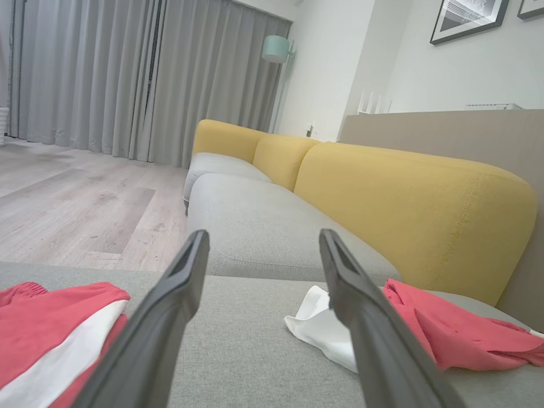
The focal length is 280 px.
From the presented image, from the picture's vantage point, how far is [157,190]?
7.256 feet

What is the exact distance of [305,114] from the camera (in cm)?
257.0

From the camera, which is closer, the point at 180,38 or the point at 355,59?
the point at 355,59

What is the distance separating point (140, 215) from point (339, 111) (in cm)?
148.9

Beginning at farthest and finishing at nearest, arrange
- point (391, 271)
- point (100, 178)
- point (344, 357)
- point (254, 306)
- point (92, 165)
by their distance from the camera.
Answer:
1. point (92, 165)
2. point (100, 178)
3. point (391, 271)
4. point (254, 306)
5. point (344, 357)

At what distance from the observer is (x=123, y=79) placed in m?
3.097

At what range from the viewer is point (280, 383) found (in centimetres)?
25.1

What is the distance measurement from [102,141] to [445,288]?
11.767 feet

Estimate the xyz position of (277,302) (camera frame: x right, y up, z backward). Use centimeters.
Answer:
(0.9, -14.2, -39.3)

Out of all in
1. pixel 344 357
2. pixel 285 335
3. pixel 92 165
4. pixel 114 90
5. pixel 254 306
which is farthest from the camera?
pixel 114 90

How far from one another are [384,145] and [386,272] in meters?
0.949

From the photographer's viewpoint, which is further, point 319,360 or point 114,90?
point 114,90

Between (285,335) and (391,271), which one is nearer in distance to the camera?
(285,335)

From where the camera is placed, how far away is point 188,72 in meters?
3.276

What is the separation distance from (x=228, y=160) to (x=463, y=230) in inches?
76.10

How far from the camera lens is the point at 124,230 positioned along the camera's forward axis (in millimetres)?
1360

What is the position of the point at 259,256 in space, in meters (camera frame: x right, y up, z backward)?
(-0.030, -0.122, -0.642)

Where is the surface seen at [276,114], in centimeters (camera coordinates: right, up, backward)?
(5.7, 109.9, -345.0)

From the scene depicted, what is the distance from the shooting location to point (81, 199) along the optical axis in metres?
1.635

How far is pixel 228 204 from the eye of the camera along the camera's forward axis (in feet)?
3.136

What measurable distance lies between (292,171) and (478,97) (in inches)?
40.01

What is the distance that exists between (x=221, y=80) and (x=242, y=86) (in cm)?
26.4

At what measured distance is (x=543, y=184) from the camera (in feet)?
2.675
